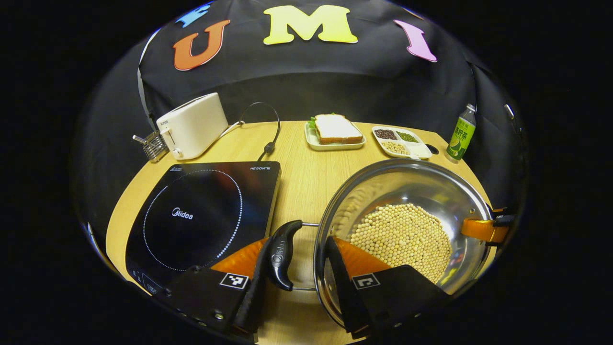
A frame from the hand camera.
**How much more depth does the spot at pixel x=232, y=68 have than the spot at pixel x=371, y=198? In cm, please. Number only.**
19.7

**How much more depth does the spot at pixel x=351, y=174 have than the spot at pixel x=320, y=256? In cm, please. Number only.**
17.0

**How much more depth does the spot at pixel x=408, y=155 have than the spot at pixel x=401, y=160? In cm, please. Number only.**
9.8

